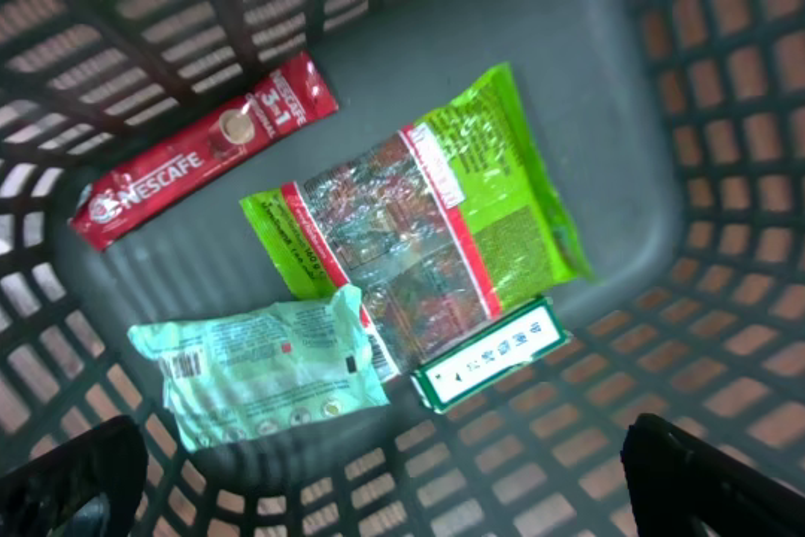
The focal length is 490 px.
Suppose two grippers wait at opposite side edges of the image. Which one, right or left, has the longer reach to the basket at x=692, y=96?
left

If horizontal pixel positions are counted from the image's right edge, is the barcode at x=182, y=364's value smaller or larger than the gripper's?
larger

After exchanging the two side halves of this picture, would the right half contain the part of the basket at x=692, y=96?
no

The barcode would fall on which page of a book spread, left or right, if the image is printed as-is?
left

